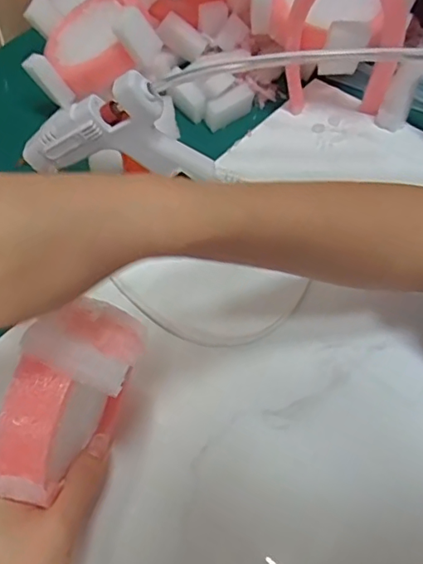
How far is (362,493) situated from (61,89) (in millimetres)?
391

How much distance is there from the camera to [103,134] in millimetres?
372

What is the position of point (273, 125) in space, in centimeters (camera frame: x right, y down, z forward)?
(5.1, -13.4, 46.7)

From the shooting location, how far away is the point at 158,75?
19.61 inches

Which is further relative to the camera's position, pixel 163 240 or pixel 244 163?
pixel 244 163

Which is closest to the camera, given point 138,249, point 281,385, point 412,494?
point 138,249

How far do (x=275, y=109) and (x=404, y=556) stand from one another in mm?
359

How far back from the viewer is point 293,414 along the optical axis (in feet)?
1.10

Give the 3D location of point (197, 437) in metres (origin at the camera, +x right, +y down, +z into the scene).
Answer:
(-0.009, 0.094, 0.326)

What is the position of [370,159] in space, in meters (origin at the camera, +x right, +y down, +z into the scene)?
(0.125, -0.098, 0.444)

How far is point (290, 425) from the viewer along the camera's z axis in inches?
13.03

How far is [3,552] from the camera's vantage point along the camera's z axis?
23.6 centimetres

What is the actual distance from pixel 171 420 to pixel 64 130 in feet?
0.70

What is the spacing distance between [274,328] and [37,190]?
0.21m

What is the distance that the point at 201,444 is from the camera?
1.065ft

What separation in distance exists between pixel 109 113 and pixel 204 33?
0.19 metres

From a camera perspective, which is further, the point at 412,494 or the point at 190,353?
the point at 190,353

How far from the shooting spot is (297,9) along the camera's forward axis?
411mm

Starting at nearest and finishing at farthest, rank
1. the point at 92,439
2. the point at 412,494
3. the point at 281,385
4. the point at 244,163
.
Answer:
the point at 92,439, the point at 412,494, the point at 281,385, the point at 244,163

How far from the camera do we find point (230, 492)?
312 millimetres

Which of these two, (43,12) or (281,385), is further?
(43,12)

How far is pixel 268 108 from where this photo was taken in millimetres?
497

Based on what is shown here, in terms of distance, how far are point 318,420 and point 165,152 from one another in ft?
0.69
